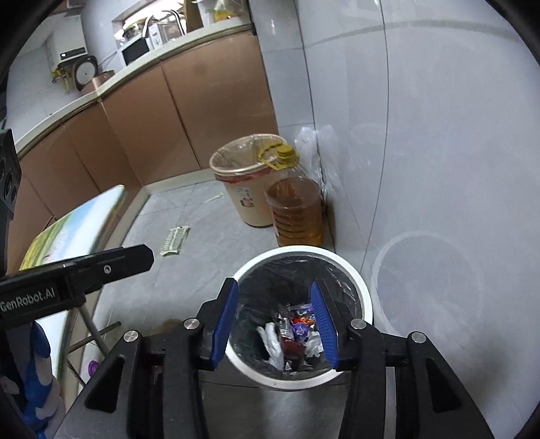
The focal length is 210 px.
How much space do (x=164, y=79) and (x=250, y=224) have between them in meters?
0.79

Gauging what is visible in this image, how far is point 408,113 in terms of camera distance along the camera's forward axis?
0.392 ft

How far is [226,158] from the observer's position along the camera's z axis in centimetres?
74.3

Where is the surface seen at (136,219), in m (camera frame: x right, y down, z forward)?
(-0.786, -0.011, 1.057)

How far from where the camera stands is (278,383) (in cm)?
21.5

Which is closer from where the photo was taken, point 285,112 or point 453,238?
point 453,238

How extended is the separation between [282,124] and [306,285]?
59.1cm

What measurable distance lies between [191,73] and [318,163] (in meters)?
0.68

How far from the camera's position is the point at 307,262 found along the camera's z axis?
377mm

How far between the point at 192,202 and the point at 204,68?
2.175 ft

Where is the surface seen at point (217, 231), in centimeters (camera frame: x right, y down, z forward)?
(-21.3, 4.8, 83.5)

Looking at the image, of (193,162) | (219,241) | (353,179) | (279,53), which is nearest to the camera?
(353,179)

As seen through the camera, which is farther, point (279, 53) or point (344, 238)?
point (279, 53)

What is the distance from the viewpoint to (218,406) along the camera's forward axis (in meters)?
0.37

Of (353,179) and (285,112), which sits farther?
(285,112)

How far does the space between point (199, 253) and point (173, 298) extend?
0.670 feet

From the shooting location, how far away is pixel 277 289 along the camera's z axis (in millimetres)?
415

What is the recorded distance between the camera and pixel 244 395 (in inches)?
15.29

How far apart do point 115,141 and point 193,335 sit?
1.28 meters

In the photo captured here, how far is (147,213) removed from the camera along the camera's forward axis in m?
1.07

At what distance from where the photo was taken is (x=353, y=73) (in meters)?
0.20

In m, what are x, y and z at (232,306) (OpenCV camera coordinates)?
(-0.018, 0.041, 0.093)

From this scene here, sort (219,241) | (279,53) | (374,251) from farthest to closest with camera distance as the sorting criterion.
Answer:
(219,241) → (279,53) → (374,251)
